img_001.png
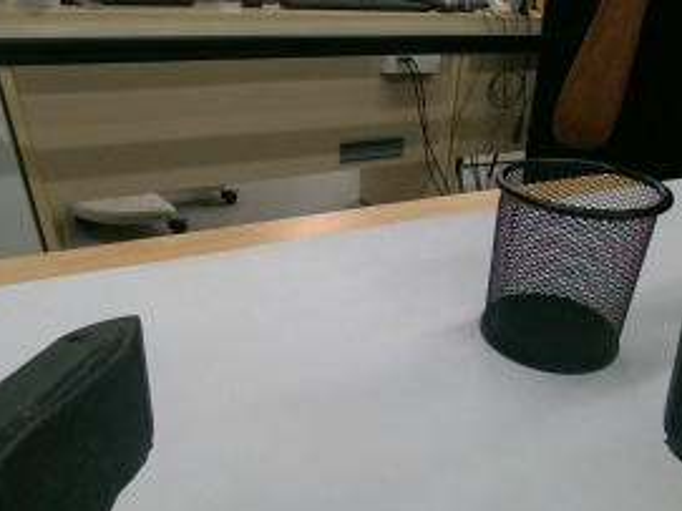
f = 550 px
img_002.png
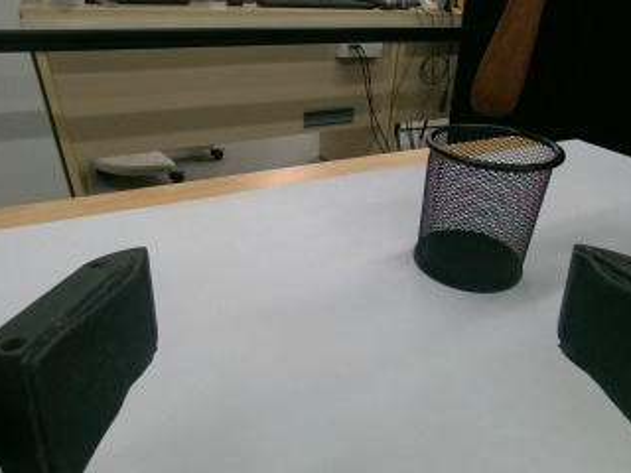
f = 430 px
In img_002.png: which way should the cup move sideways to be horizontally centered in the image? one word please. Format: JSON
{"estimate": "left"}
